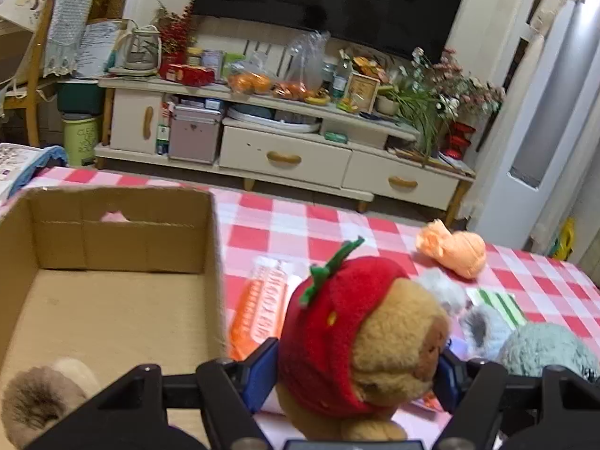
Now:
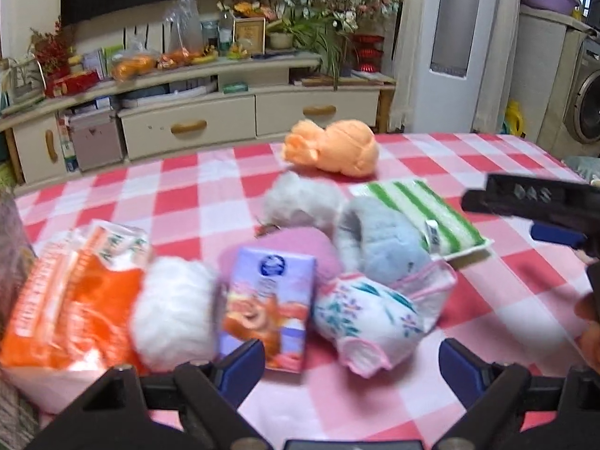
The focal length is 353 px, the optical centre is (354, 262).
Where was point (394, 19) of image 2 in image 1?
[488, 115]
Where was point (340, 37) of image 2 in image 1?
[439, 119]
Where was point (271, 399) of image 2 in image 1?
[415, 427]
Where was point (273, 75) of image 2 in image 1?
[373, 137]
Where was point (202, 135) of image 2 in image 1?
[293, 169]
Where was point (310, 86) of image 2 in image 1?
[402, 157]
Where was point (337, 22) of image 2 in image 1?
[441, 105]
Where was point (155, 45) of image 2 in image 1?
[272, 67]
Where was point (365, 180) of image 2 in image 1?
[469, 282]
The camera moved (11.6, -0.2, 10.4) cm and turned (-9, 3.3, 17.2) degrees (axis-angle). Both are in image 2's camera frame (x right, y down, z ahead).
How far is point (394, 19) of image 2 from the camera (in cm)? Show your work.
Match in image 1: (488, 115)
Lens distortion: too large to triangulate
Estimated depth: about 124.7 cm
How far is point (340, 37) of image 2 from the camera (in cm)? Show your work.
Match in image 1: (439, 119)
Lens distortion: too large to triangulate
Estimated depth: about 118.4 cm
